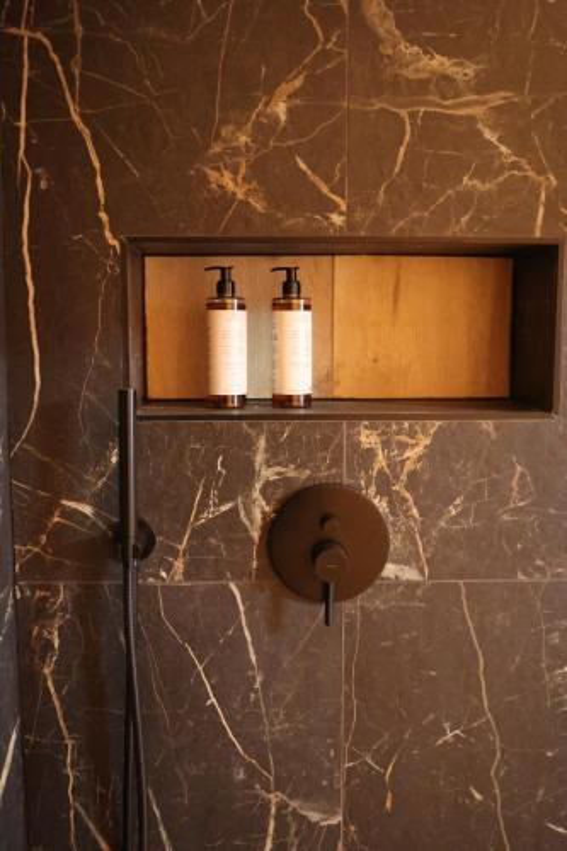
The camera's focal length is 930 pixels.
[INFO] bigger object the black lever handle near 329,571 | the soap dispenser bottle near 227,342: the soap dispenser bottle
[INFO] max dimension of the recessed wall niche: 2 feet
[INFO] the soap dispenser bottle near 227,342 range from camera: 4 feet
